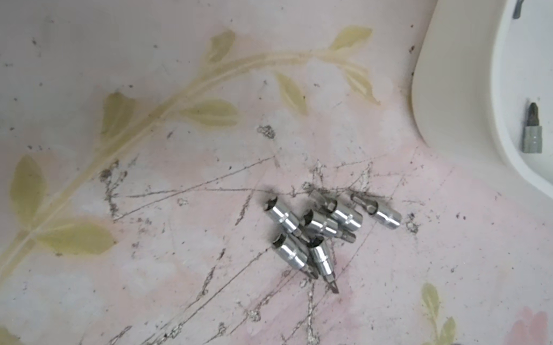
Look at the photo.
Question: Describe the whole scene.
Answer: A small cluster of shiny metal bits or sockets lies on a worn, scratched pinkish surface printed with yellow-green leaves. Part of a white container is at the upper right, with a similar metal piece inside it.

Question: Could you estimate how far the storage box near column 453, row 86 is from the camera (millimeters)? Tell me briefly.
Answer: About 179 millimeters.

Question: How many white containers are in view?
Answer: One

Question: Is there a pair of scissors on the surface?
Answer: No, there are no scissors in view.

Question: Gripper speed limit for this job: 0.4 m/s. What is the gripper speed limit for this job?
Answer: The gripper speed limit is 0.4 m/s.

